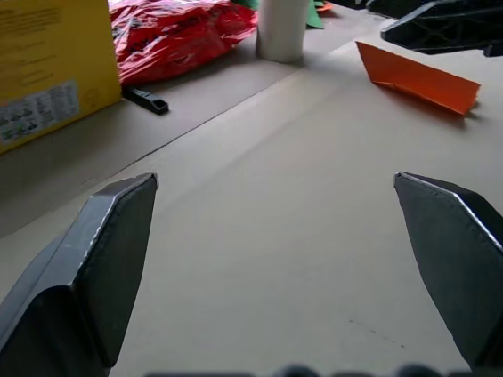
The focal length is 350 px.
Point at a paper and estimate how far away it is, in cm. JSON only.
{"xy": [391, 70], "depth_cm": 39.1}
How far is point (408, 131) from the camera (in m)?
0.341
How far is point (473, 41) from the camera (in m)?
0.181
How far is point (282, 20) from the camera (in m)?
0.431
